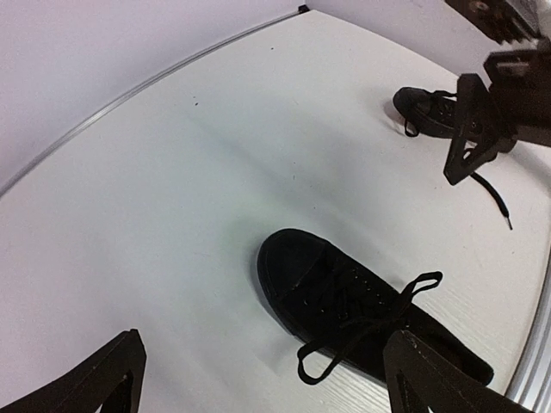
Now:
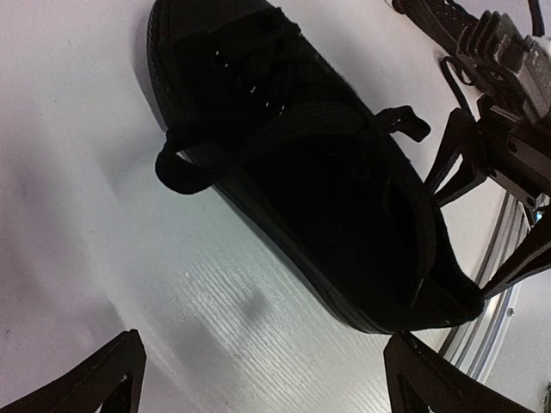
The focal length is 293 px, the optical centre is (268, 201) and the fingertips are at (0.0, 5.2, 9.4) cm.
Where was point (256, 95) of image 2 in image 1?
[331, 314]
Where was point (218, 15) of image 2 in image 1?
[297, 274]
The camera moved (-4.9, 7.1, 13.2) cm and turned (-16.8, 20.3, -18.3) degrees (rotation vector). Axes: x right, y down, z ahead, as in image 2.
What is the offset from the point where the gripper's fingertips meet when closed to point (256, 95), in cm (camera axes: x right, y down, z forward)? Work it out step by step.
In image 1: (331, 314)
Lens distortion: too large to triangulate
Depth: about 12.5 cm
Right of the camera: about -0.5 cm
Down from the camera: about -4.7 cm
From the fingertips = (right, down, depth) - fingertips = (-0.5, -4.7, 12.5) - (0.0, 5.2, 9.4) = (-0.5, -9.9, 3.1) cm
Between the fingers? no
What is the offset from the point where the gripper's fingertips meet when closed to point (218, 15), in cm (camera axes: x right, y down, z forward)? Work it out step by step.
In image 1: (297, 274)
Lens distortion: too large to triangulate
Depth: about 12.3 cm
Right of the camera: about -2.5 cm
Down from the camera: about -9.1 cm
From the fingertips = (right, down, depth) - fingertips = (-2.5, -9.1, 12.3) - (0.0, 5.2, 9.4) = (-2.5, -14.3, 2.9) cm
Between the fingers? no
